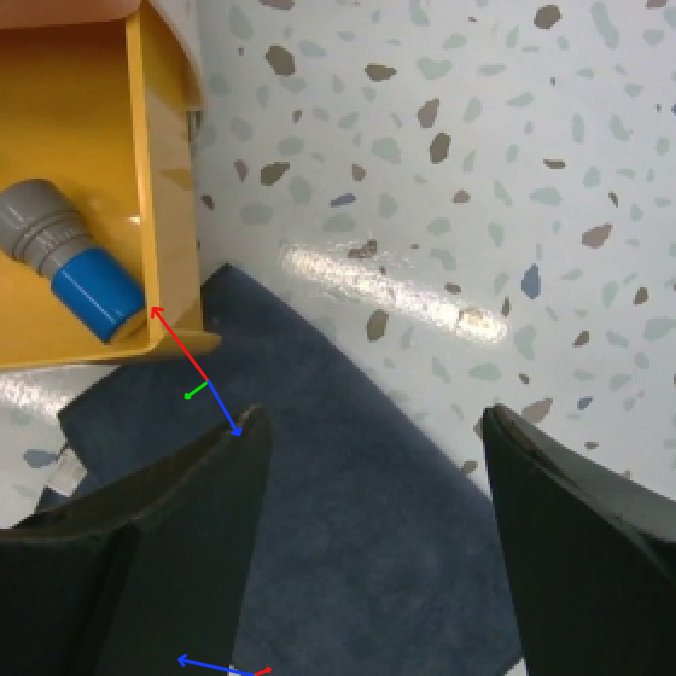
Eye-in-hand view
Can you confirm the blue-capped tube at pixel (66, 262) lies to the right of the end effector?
no
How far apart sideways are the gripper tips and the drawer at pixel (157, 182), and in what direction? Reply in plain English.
Should be 7.3 cm left.
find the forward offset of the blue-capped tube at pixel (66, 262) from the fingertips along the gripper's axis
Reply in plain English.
8.7 cm along the approach axis.
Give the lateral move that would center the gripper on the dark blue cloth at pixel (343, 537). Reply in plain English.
About 2.1 cm left, I think.
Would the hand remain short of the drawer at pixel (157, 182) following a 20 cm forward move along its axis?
no
